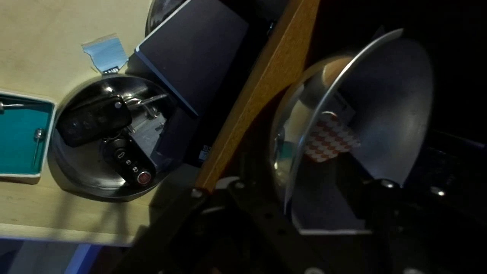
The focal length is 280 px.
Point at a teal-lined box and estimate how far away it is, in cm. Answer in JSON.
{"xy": [23, 141], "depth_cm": 24.4}
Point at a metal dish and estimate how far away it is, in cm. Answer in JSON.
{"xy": [110, 190], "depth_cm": 31.1}
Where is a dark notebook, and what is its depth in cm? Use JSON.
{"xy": [194, 49], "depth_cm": 29.7}
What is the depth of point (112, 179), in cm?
31.2
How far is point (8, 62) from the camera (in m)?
0.22
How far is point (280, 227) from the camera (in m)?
0.09
